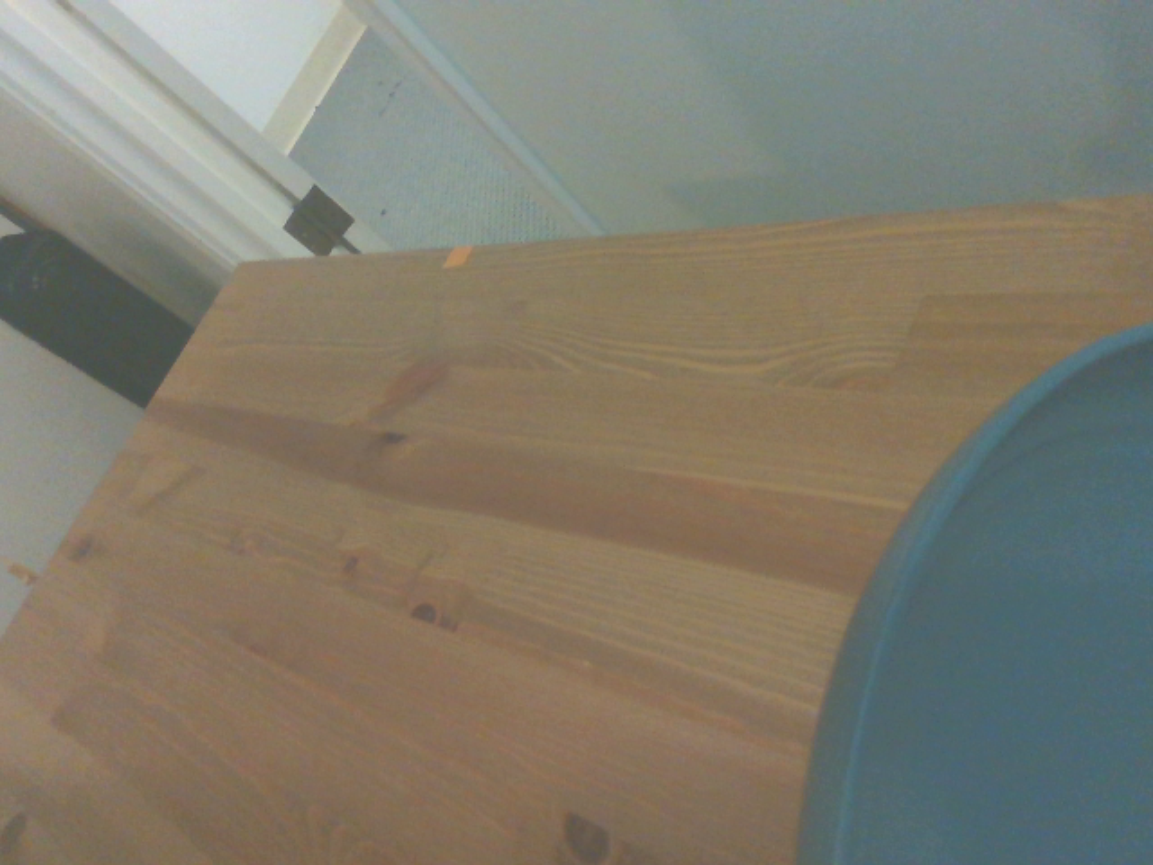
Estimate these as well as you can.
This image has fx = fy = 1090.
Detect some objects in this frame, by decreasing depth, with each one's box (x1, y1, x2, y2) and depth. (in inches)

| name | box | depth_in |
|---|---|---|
| black object | [285, 186, 357, 256] | 82.2 |
| black object | [0, 231, 193, 407] | 81.3 |
| white door | [67, 0, 391, 254] | 76.1 |

